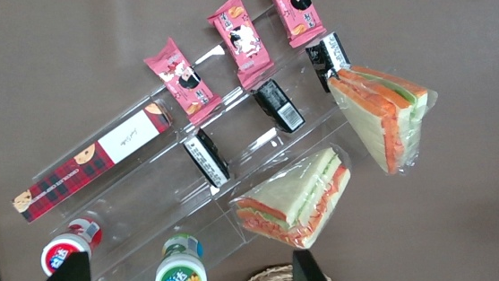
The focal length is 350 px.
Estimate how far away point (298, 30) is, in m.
0.514
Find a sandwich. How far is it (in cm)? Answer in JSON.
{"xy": [288, 208], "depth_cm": 34.4}
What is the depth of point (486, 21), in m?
0.599
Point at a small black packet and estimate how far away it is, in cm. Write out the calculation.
Pixel: (271, 98)
Edges: (261, 86), (295, 129)
Apparent size = sqrt((295 - 261)^2 + (129 - 86)^2) = 55 px
True size: about 7.1 cm
Distance = focal length * true size / apparent size = 350 * 7.1 / 55 = 45.2 cm
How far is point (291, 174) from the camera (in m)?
0.403
